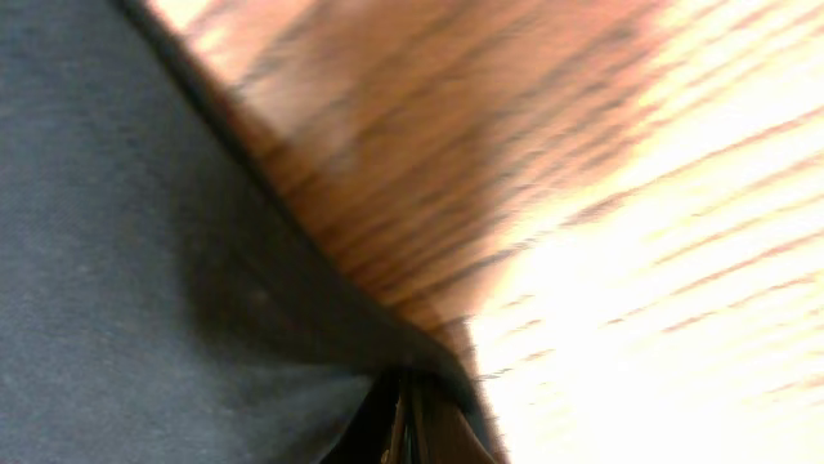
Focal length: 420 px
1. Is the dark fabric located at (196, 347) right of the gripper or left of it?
Left
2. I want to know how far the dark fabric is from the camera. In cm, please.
9.3cm
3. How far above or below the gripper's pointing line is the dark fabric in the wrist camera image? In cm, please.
0.9cm up
